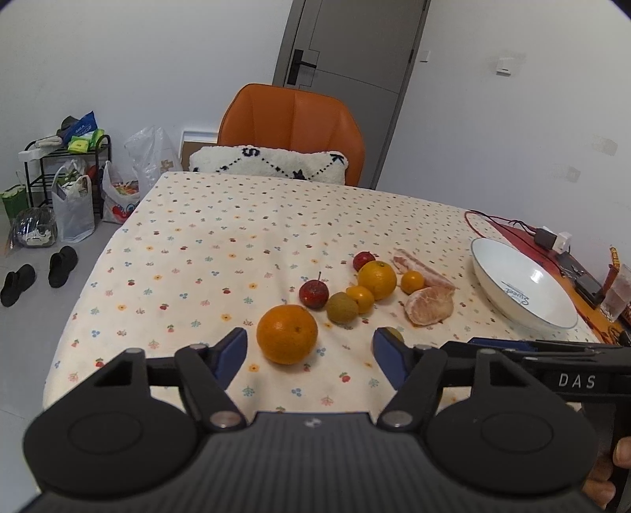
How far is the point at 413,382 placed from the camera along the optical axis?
0.248 ft

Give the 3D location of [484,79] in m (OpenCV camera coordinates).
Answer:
(0.866, -0.927, 1.064)

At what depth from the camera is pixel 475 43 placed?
3.476ft

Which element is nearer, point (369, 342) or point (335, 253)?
point (369, 342)

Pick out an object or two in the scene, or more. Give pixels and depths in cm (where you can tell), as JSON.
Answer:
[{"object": "big orange", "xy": [286, 334], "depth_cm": 18.8}, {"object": "red cable", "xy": [466, 218]}, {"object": "table", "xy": [221, 236], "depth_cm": 32.2}]

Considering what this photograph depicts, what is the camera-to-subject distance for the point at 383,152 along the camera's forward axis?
1995mm

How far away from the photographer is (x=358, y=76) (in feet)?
5.319

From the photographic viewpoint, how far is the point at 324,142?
93.2 cm

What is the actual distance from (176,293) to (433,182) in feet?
5.249

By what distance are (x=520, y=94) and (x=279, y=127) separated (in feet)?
3.513

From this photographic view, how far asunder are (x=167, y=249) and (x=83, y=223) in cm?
155.2

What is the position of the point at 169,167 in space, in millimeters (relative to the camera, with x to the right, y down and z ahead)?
(-815, -546, 1469)

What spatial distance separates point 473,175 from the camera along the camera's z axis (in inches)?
48.59

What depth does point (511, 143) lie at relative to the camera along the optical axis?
989mm

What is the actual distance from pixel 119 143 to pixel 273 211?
1.760 m

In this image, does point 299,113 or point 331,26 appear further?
point 331,26

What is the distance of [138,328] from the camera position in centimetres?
19.3
